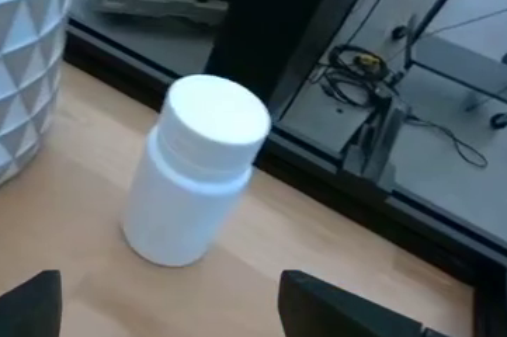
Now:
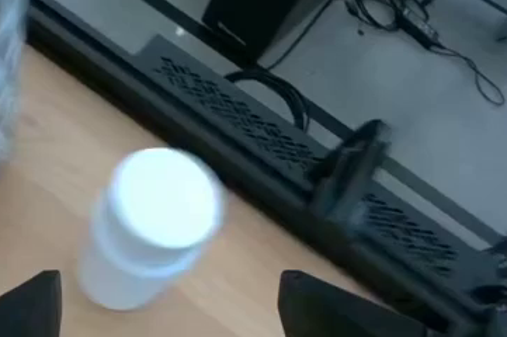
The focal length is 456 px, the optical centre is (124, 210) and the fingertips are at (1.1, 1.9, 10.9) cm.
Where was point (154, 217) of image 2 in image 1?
[212, 120]
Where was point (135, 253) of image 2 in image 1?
[196, 161]
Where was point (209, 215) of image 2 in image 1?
[264, 124]
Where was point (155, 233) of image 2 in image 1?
[215, 132]
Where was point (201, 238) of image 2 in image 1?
[259, 140]
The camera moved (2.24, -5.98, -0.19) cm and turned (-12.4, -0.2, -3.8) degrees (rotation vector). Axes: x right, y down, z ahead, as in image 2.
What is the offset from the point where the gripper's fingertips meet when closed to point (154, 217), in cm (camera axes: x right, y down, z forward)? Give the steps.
In image 1: (212, 120)
Lens distortion: small
Without the rotation = (212, 120) rotated by (12.4, 0.2, 3.8) degrees = (229, 18)
Parallax in y = 18 - 217 = -199 px
Pixels from centre = 18 - 210 = -192 px
Depth = (focal length × move down - pixels from centre × move ahead) / parallax = (456 × (-5.98) - (-192) × (-0.19)) / (-199) = (-2726.88 - 36.48) / (-199) = -2763.36 / (-199) = 13.9 cm
Right of the camera = (x - centre x) × depth / focal length = (154 - 124) × 13.9 / 456 = 0.9 cm
Down from the camera = (y - centre y) × depth / focal length = (217 - 210) × 13.9 / 456 = 0.2 cm
From the fingertips = (right, down, depth) - fingertips = (0.9, 0.2, 13.9) - (1.1, 1.9, 10.9) = (-0.2, -1.7, 3.0) cm
Between the fingers? no
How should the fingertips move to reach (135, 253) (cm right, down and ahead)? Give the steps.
In image 1: (196, 161)
Lens distortion: small
Without the rotation = (196, 161) rotated by (12.4, 0.2, 3.8) degrees = (208, 62)
Parallax in y = 62 - 253 = -191 px
Pixels from centre = 62 - 210 = -148 px
Depth = (focal length × move down - pixels from centre × move ahead) / parallax = (456 × (-5.98) - (-148) × (-0.19)) / (-191) = (-2726.88 - 28.12) / (-191) = -2755 / (-191) = 14.4 cm
Right of the camera = (x - centre x) × depth / focal length = (135 - 124) × 14.4 / 456 = 0.3 cm
Down from the camera = (y - centre y) × depth / focal length = (253 - 210) × 14.4 / 456 = 1.4 cm
From the fingertips = (right, down, depth) - fingertips = (0.3, 1.4, 14.4) - (1.1, 1.9, 10.9) = (-0.8, -0.5, 3.5) cm
Between the fingers? no
